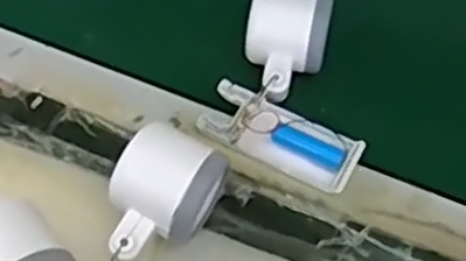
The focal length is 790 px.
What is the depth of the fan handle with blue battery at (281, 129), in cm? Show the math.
Opposite edges: (203, 114), (348, 181)
Real span: about 10.6 cm
Span in the image = sqrt((348 - 203)^2 + (181 - 114)^2) = 160 px
Distance = focal length * real span / span in the image = 790 * 10.6 / 160 = 52.3 cm
